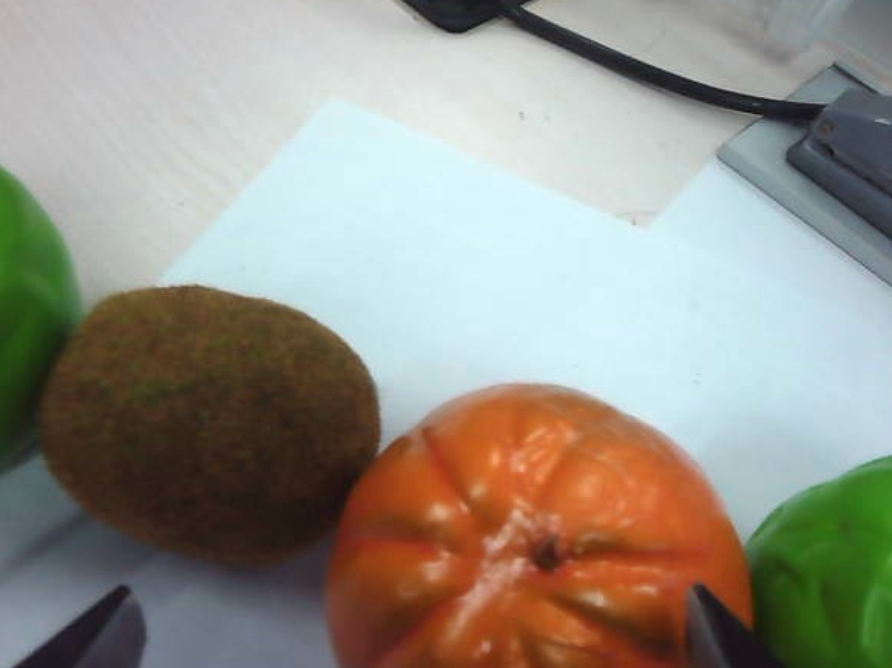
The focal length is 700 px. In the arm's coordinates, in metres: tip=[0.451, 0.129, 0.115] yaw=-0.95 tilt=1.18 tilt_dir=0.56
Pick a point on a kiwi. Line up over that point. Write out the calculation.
Kiwi: at (209, 417)
Spot straight below the gripper: (403, 622)
Gap right in the picture ≈ -0.041 m
Gap up in the picture ≈ 0.038 m
Picture right, in the arm's axes = (cos(yaw), sin(yaw)) = (cos(-0.95), sin(-0.95)) = (0.582, -0.813)
Picture up, in the arm's axes = (-sin(yaw), cos(yaw)) = (0.813, 0.582)
Move = gap right × picture right + gap up × picture up = -0.041 × (0.582, -0.813) + 0.038 × (0.813, 0.582) = (0.007, 0.055) m
Target = tip + move = (0.451, 0.129) + (0.007, 0.055) = (0.458, 0.184) m
Length of the move = √(0.007² + 0.055²) = 0.055 m
Lined up already (within 0.02 m)? 0.055 ≥ 0.02, so no
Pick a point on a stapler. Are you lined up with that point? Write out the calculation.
Stapler: at (885, 153)
Spot straight below the gripper: (403, 622)
Gap right in the picture ≈ 0.156 m
Gap up in the picture ≈ 0.170 m
Picture right, in the arm's axes = (cos(yaw), sin(yaw)) = (cos(-0.95), sin(-0.95)) = (0.582, -0.813)
Picture up, in the arm's axes = (-sin(yaw), cos(yaw)) = (0.813, 0.582)
Move = gap right × picture right + gap up × picture up = 0.156 × (0.582, -0.813) + 0.170 × (0.813, 0.582) = (0.229, -0.028) m
Target = tip + move = (0.451, 0.129) + (0.229, -0.028) = (0.680, 0.101) m
Length of the move = √(0.229² + (-0.028)²) = 0.231 m
Lined up (within 0.02 m)? 0.231 ≥ 0.02, so no
